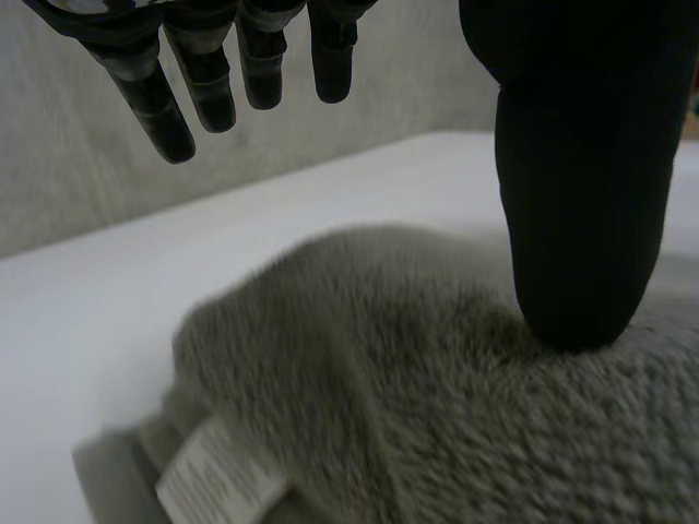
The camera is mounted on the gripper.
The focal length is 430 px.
1. Range to the rough grey wall @ (86,186)?
21.6 inches
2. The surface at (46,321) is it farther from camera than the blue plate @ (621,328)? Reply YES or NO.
I can't find the blue plate in this picture.
3. Measure the surface at (460,205) to the white table @ (131,295), straight line.
14.0 inches
